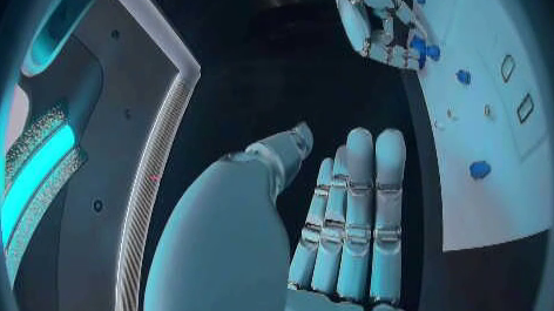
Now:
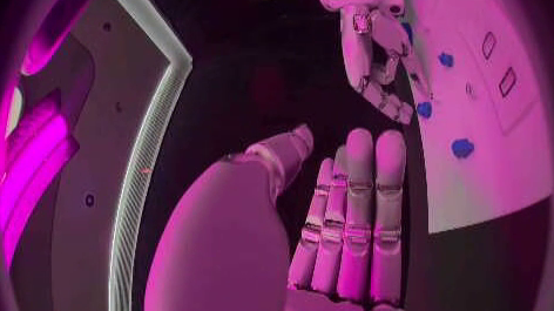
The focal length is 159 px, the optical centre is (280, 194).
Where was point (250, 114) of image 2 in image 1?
[259, 124]
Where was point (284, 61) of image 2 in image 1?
[293, 71]
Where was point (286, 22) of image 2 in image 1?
[294, 31]
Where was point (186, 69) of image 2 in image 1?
[194, 78]
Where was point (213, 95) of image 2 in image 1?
[221, 105]
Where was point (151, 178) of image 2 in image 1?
[160, 187]
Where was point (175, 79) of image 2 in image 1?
[184, 88]
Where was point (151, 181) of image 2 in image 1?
[160, 189]
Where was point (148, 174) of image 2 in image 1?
[156, 182]
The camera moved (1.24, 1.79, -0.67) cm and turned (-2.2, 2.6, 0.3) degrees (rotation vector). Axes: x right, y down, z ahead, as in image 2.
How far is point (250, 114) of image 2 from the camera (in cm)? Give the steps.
Match in image 1: (259, 124)
Lens distortion: too large to triangulate
Depth by eye: about 95.1 cm
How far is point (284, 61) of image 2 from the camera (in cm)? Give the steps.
Match in image 1: (293, 71)
Lens distortion: too large to triangulate
Depth by eye: about 97.5 cm
